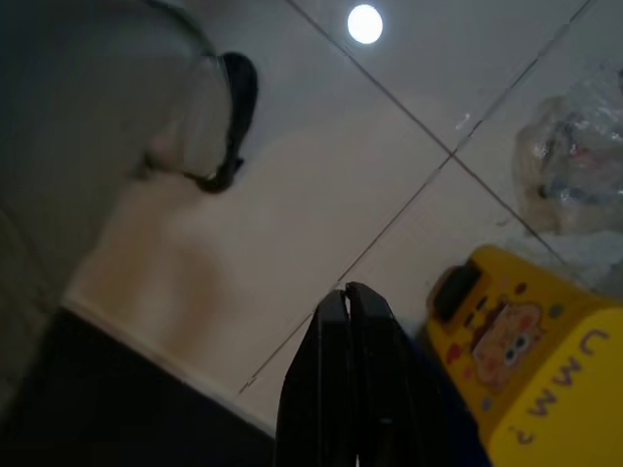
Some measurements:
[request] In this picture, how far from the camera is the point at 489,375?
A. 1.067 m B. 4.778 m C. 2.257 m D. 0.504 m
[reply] D
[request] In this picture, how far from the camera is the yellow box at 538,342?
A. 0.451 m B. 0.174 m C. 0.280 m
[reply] A
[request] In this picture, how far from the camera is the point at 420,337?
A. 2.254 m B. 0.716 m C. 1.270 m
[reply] B
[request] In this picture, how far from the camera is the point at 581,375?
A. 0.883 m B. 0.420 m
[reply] B
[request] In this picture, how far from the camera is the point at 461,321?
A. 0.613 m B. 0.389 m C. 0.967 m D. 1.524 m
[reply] A
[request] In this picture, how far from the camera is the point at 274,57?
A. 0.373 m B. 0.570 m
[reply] B
